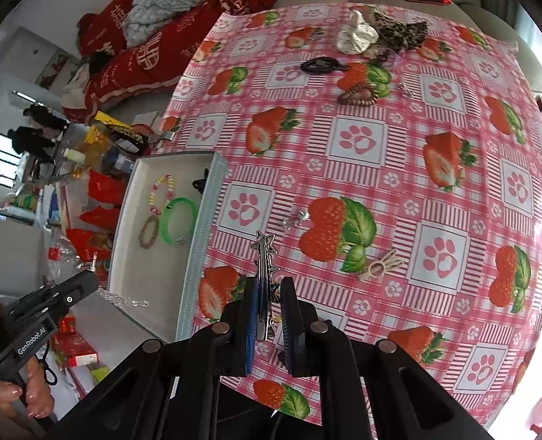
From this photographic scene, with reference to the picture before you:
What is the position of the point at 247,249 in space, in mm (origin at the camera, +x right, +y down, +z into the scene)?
(-30, 37, 286)

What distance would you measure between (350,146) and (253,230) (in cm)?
16.7

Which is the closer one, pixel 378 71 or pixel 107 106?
pixel 378 71

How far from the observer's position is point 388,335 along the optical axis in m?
0.202

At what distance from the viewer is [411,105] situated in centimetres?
23.9

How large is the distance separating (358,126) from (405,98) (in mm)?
93

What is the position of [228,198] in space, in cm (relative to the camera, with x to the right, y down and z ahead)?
(-5.9, -3.1, 31.3)

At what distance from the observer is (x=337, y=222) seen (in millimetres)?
251

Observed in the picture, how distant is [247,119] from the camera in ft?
1.090

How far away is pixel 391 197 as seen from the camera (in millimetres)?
233

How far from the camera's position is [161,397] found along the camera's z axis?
0.050 meters

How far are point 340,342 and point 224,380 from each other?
27.7 cm

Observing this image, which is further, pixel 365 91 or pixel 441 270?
pixel 365 91

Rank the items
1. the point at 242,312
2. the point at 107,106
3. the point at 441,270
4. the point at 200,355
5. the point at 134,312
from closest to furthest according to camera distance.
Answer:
1. the point at 200,355
2. the point at 242,312
3. the point at 441,270
4. the point at 134,312
5. the point at 107,106

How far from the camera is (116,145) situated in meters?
0.659

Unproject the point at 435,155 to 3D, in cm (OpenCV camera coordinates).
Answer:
(20.5, -8.3, 21.7)

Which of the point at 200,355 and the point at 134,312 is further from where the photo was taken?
the point at 134,312

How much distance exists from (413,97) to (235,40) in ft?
1.384

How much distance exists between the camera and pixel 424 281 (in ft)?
0.652

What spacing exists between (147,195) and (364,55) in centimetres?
46.3

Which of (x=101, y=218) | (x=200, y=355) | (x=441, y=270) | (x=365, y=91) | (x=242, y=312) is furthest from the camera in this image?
(x=101, y=218)

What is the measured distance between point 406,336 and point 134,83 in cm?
190.0

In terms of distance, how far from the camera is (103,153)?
66.3cm
